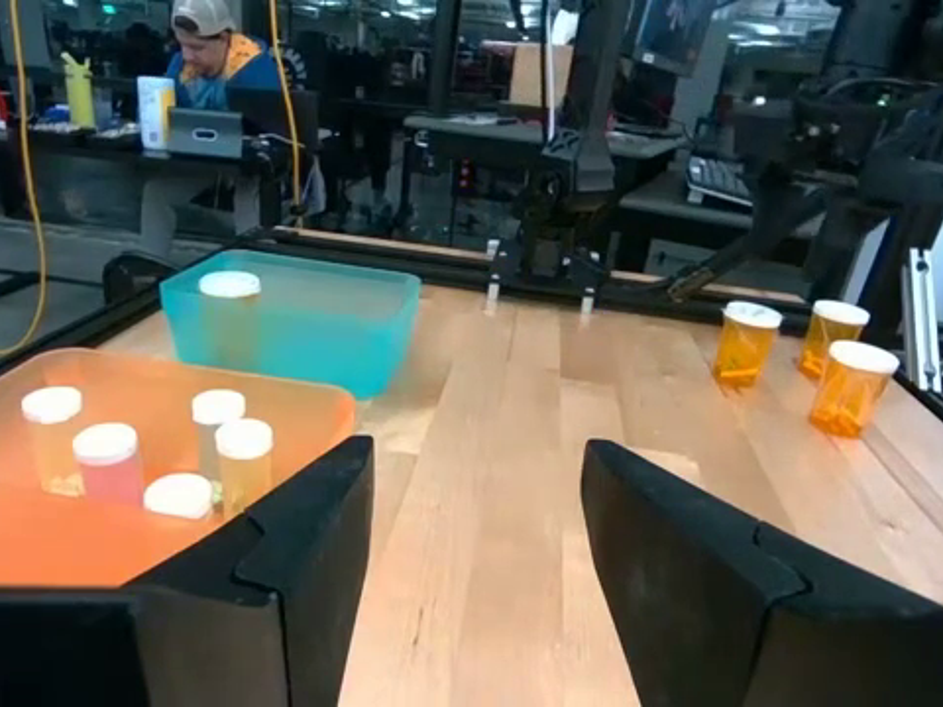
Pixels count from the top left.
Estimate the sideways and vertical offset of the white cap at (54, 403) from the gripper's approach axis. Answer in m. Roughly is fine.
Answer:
The in-plane displacement from the gripper axis to the white cap at (54, 403) amounts to 0.20 m left and 0.07 m down.
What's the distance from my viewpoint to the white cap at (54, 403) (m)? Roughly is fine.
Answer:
The camera is separated from the white cap at (54, 403) by 0.32 m.
